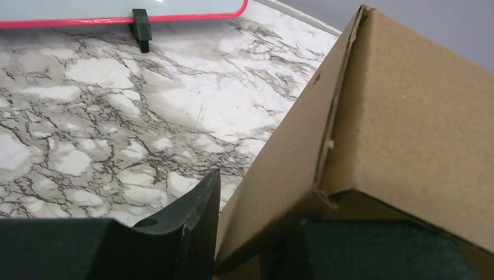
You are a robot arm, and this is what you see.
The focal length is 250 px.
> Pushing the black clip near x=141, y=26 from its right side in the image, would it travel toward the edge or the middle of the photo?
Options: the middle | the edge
the edge
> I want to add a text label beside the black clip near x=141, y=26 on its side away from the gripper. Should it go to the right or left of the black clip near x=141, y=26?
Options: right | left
left
